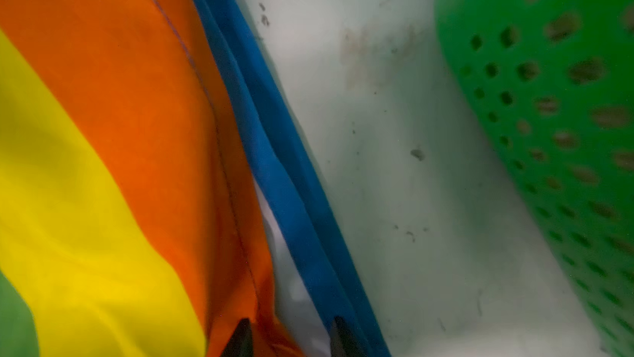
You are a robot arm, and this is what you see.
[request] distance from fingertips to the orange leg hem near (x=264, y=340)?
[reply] 1.2 centimeters
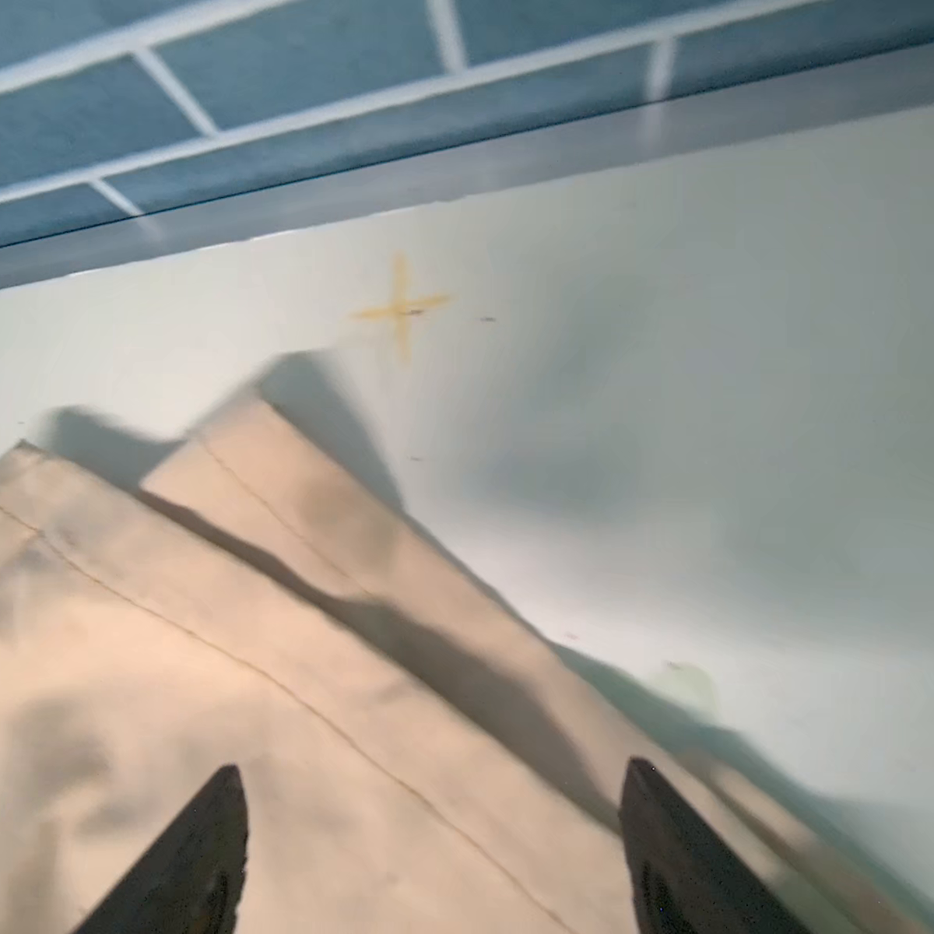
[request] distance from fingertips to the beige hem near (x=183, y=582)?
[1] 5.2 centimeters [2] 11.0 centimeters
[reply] 2
